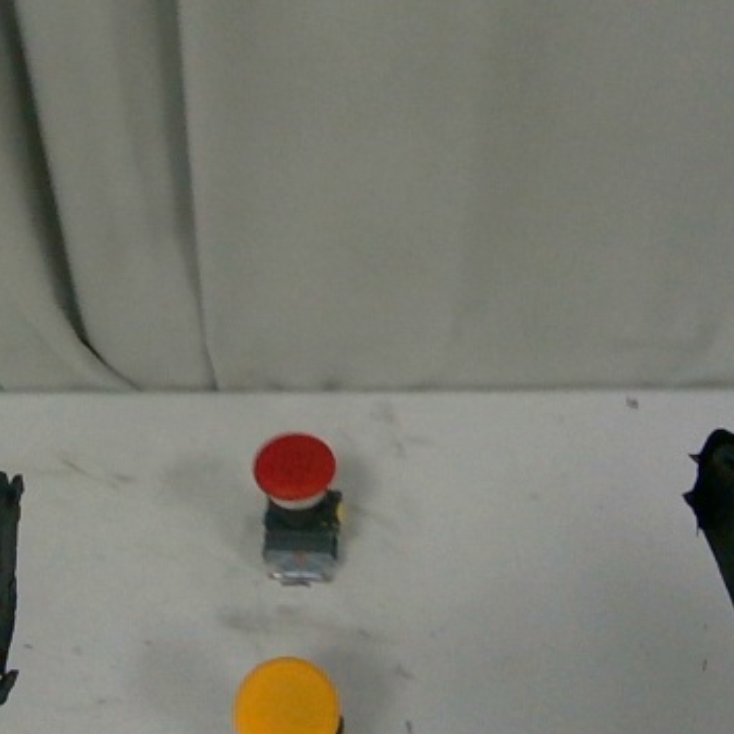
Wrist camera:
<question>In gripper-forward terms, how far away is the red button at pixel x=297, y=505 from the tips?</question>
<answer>About 0.197 metres</answer>
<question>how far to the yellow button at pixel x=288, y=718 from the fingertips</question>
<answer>About 0.217 metres</answer>
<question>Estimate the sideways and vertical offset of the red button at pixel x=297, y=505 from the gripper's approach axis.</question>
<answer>Right by 0.009 metres and down by 0.199 metres</answer>
